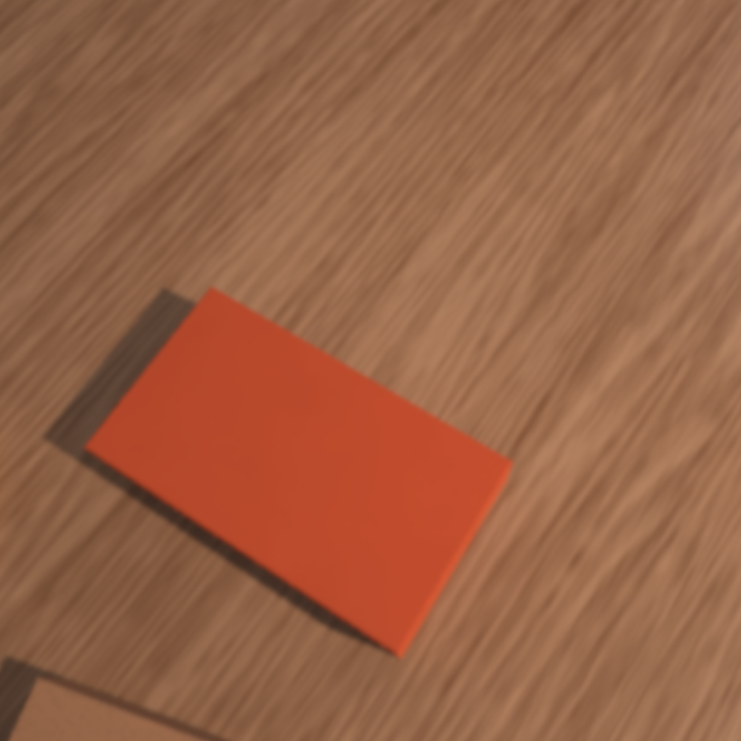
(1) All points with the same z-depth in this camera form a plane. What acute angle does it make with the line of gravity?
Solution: Roughly 68°.
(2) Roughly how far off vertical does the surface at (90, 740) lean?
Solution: Roughly 90°.
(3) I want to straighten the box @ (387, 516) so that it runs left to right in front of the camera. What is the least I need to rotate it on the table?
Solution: Roughly 33°.
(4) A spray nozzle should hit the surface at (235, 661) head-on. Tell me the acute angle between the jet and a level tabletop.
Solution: Roughly 90°.
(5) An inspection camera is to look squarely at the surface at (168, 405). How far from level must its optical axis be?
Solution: Roughly 90°.
